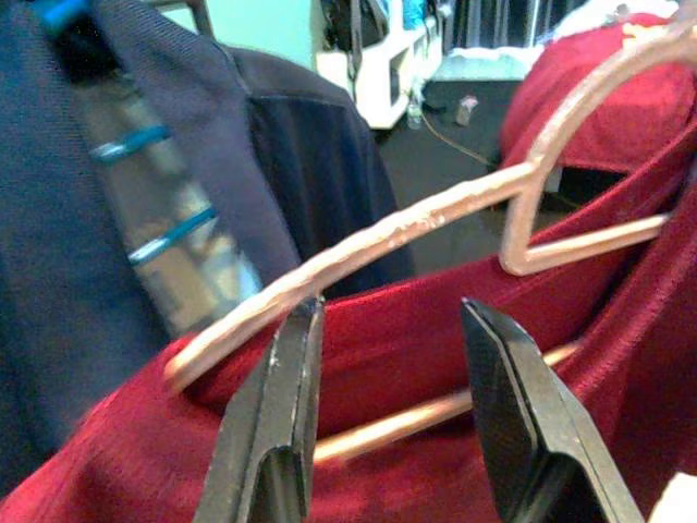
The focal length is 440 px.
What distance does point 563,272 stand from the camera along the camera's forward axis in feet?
0.45

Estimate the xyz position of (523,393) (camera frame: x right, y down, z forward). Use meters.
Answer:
(0.031, 0.025, 0.077)

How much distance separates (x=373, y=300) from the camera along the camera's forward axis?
0.12 m

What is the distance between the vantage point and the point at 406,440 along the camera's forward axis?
0.14m

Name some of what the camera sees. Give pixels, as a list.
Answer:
- red shirt (457,458)
- pink hanger (436,218)

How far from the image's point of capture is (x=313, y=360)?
8.5 centimetres

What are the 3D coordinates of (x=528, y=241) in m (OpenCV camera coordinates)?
(0.052, -0.004, 0.126)

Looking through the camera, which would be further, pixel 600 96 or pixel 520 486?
pixel 600 96

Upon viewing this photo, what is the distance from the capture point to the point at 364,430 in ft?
0.44

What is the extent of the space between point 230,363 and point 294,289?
0.03m

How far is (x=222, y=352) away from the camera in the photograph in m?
0.11

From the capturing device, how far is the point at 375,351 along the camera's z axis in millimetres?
124

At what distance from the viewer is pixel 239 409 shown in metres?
0.07

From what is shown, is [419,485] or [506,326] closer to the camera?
[506,326]

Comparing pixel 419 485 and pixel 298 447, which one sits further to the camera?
pixel 419 485

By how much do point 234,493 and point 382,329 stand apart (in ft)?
0.21

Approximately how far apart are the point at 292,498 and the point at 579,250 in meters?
0.11
